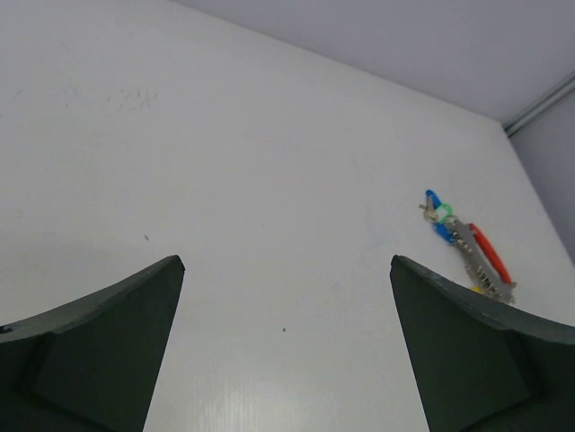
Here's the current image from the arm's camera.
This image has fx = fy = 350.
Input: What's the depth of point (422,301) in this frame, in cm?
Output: approx. 11.5 centimeters
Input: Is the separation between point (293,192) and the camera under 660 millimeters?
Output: yes
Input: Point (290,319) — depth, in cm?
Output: approx. 38.5 centimeters
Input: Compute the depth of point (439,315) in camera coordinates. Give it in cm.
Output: approx. 10.3 centimeters
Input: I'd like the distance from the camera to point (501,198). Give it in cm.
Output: approx. 70.0 centimeters
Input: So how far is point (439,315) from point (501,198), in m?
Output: approx. 0.713 meters
